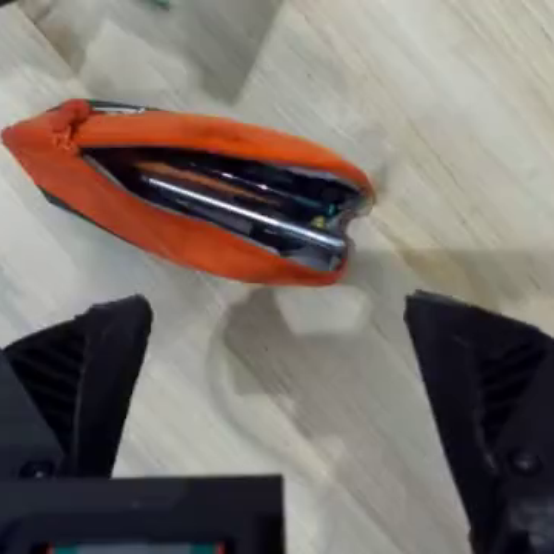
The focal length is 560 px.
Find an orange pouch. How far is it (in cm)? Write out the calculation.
Pixel: (217, 191)
Endpoints: (3, 142), (345, 227)
Apparent size = √((345 - 3)² + (227 - 142)²) = 352 px
True size ≈ 21.9 cm
Distance from the camera = focal length × true size / apparent size = 560 × 21.9 / 352 = 34.8 cm
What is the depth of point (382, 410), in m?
0.40
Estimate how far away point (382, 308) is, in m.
0.39
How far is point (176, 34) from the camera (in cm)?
40.1
